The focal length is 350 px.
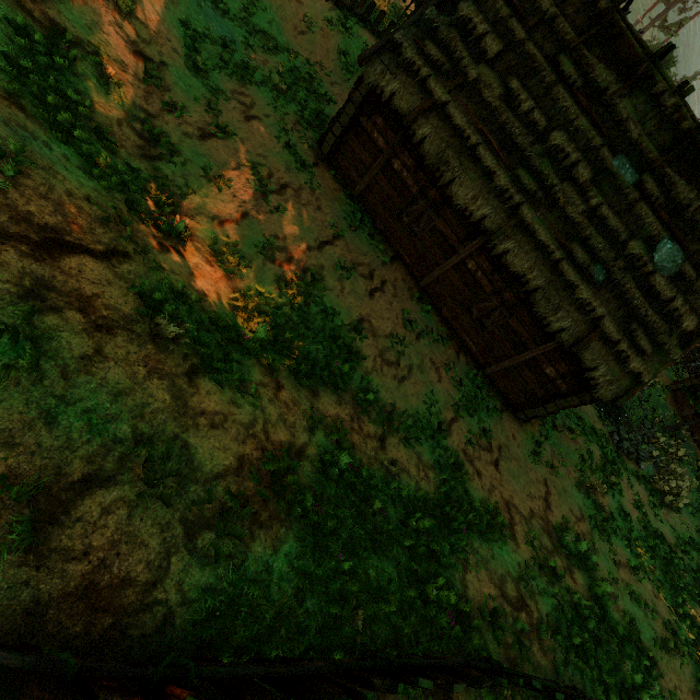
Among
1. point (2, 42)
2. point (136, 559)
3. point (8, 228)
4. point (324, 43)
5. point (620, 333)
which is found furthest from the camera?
point (324, 43)

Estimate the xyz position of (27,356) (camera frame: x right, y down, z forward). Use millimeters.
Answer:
(-3027, 57, 3289)

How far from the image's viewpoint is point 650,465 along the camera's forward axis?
1869 cm

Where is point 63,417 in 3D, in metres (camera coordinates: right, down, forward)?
(-2.74, 0.64, 3.35)

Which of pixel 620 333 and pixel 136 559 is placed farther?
pixel 620 333

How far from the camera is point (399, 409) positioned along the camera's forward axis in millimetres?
9703

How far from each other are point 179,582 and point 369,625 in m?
2.77

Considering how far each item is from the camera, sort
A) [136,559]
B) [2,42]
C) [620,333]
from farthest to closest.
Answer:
1. [620,333]
2. [2,42]
3. [136,559]

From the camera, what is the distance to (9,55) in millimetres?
5504

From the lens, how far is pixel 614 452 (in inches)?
628

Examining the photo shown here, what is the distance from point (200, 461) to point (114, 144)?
7.08 metres

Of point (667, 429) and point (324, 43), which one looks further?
point (667, 429)

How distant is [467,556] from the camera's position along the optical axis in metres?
7.46

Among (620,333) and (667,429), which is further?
(667,429)

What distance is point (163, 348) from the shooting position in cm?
473

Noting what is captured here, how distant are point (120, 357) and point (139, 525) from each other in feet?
6.08

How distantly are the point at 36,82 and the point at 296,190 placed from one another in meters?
6.26

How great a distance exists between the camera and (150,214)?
23.5 feet

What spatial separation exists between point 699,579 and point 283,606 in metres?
19.0

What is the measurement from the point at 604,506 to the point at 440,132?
1420 centimetres

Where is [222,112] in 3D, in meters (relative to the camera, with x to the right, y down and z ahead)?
(-3.79, -7.07, 10.41)

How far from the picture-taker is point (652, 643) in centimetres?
995

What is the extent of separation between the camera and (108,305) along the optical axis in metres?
4.35
